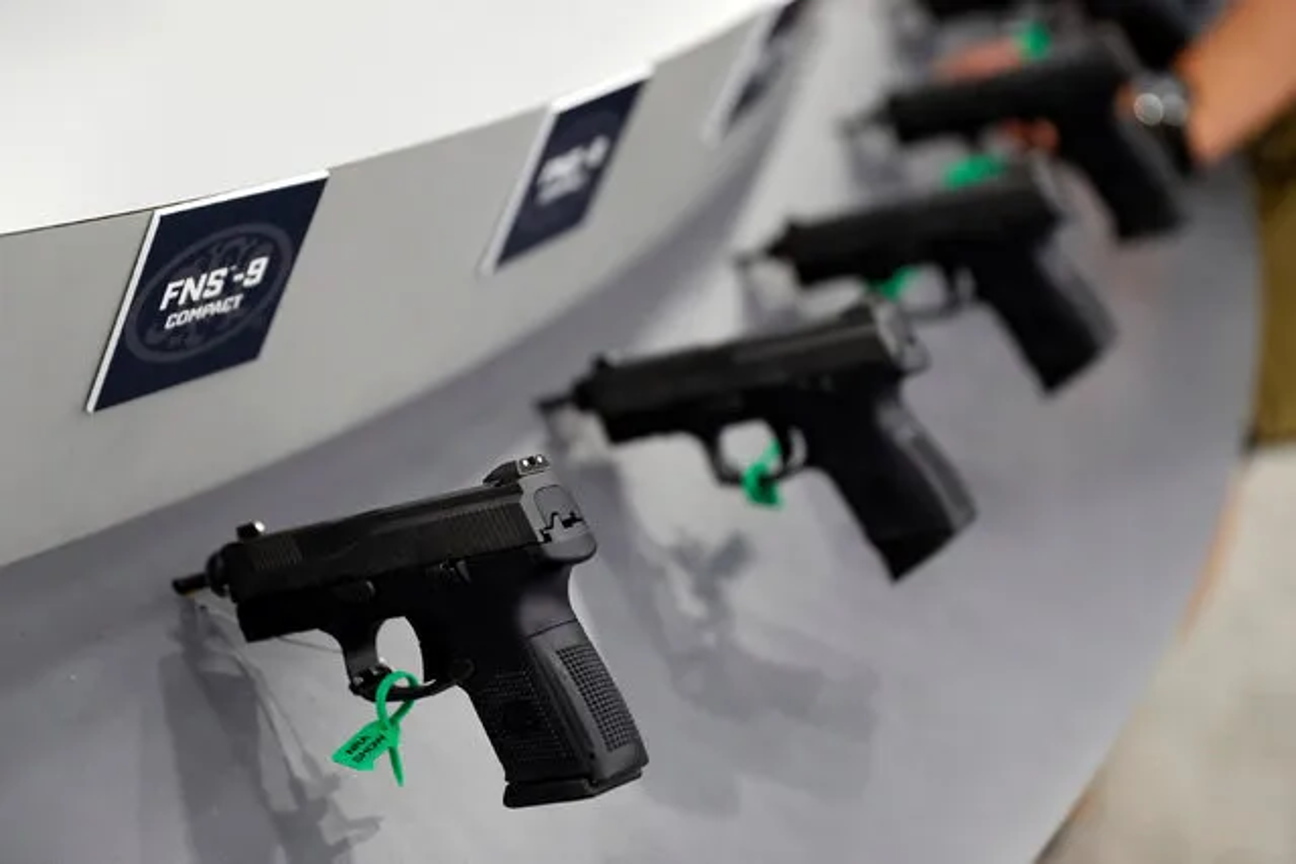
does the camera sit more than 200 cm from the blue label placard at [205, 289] no
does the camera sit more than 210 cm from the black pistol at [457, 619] no
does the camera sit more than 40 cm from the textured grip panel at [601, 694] yes
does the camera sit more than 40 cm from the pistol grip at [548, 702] yes
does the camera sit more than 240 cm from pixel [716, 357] no
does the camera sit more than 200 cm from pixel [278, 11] no
